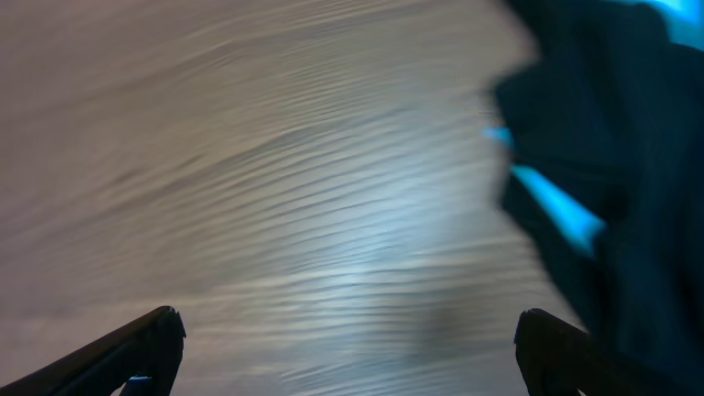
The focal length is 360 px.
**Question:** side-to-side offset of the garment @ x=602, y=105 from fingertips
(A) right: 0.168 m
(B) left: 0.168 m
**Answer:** A

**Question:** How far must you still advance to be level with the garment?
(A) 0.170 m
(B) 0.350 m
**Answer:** A

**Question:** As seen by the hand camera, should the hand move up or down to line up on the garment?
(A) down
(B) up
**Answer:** B

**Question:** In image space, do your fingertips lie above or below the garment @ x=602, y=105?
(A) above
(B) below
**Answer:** B

